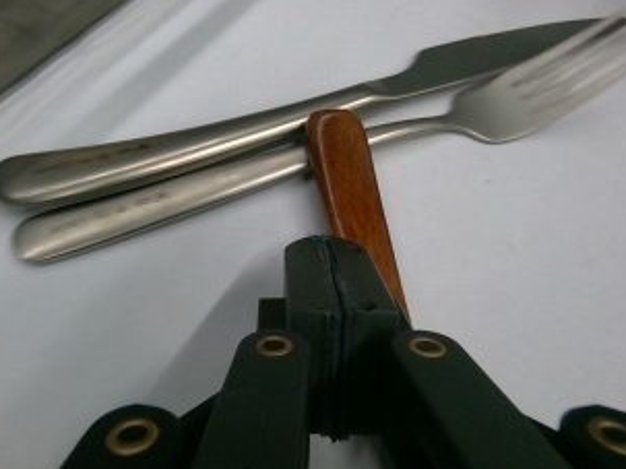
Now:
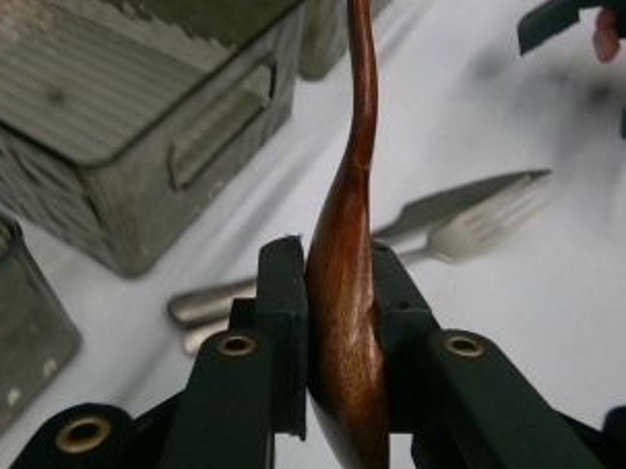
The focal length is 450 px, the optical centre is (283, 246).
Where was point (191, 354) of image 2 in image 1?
[28, 260]
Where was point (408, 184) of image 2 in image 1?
[427, 24]
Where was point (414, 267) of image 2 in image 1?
[425, 146]
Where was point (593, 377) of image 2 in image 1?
out of view
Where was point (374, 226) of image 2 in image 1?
[370, 77]
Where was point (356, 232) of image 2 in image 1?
moved
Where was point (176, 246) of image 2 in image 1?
[34, 82]
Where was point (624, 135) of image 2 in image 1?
out of view
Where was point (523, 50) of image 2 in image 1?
out of view
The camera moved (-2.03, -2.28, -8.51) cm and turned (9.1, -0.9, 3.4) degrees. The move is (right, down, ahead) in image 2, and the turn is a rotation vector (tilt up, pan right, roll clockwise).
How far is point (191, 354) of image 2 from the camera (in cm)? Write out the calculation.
Same point in image 1: (28, 260)
Lens distortion: small
Corrected for the turn = (28, 260) rotated by (-9.1, 0.9, -3.4) degrees = (36, 347)
Disparity in x = 36 - 191 = -155 px
Pixels from centre = 36 - 283 = -247 px
Depth = (focal length * move right - pixels from centre * move ahead) / disparity = (450 * (-2.03) - (-247) * (-8.51)) / (-155) = (-913.5 - 2101.97) / (-155) = -3015.47 / (-155) = 19.5 cm
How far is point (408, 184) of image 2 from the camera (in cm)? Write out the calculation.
Same point in image 1: (427, 24)
Lens distortion: small
Corrected for the turn = (427, 24) rotated by (-9.1, 0.9, -3.4) degrees = (415, 99)
Disparity in y = 99 - 184 = -85 px
Pixels from centre = 99 - 246 = -147 px
Depth = (focal length * move down - pixels from centre * move ahead) / disparity = (450 * (-2.28) - (-147) * (-8.51)) / (-85) = (-1026 - 1250.97) / (-85) = -2276.97 / (-85) = 26.8 cm
